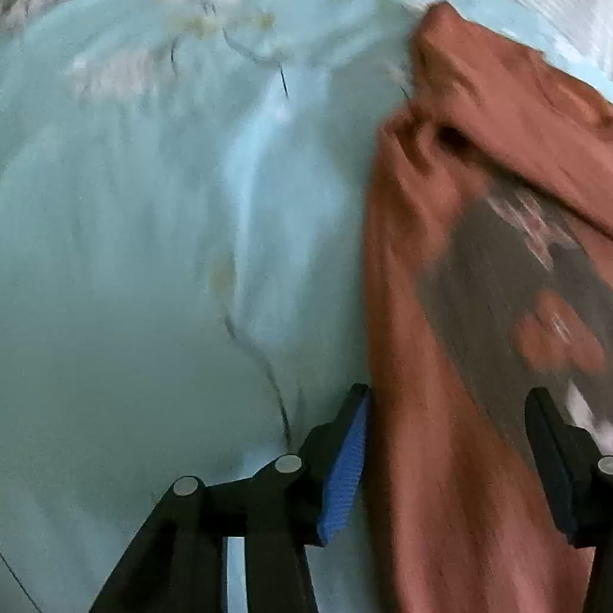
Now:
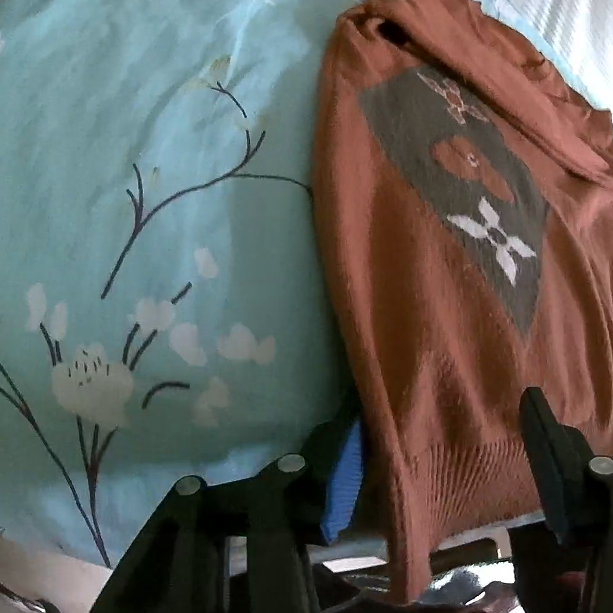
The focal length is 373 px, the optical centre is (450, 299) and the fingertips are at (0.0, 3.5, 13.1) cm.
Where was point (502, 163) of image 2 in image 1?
[592, 307]
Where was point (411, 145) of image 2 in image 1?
[490, 345]
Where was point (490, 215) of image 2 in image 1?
[579, 409]
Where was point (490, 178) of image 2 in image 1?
[581, 347]
